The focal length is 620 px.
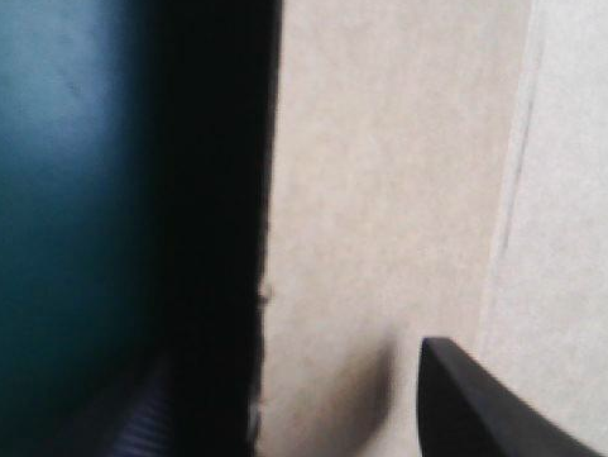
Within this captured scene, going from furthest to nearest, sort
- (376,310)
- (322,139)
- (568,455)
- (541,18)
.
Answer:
(541,18)
(376,310)
(322,139)
(568,455)

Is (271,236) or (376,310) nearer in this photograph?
(271,236)

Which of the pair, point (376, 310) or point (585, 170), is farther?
point (585, 170)

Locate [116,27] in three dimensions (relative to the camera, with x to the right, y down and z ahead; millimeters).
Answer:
(-34, -37, 114)

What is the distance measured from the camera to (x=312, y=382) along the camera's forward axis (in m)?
0.112

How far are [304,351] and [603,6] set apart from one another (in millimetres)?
135

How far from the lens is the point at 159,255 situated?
0.419ft

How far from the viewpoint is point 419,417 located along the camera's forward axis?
0.389 ft

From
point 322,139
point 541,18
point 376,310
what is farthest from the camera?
point 541,18

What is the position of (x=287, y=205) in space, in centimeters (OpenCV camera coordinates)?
(-0.3, -0.4, 9.6)

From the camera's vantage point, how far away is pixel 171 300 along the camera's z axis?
0.132 metres

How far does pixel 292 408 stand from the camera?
10.9 centimetres

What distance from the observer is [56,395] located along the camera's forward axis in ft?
0.413

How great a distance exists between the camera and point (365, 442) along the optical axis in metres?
0.132

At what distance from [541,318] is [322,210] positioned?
12.9cm

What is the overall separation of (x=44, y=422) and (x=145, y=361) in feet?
0.114

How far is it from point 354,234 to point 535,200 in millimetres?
95

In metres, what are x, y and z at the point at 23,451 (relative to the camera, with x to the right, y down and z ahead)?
(-0.056, 0.045, 0.125)

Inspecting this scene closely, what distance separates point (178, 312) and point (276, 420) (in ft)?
0.126

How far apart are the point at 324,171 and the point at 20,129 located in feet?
0.181

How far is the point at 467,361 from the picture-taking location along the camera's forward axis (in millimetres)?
105

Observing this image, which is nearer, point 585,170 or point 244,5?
point 244,5

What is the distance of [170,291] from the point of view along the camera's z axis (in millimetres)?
131
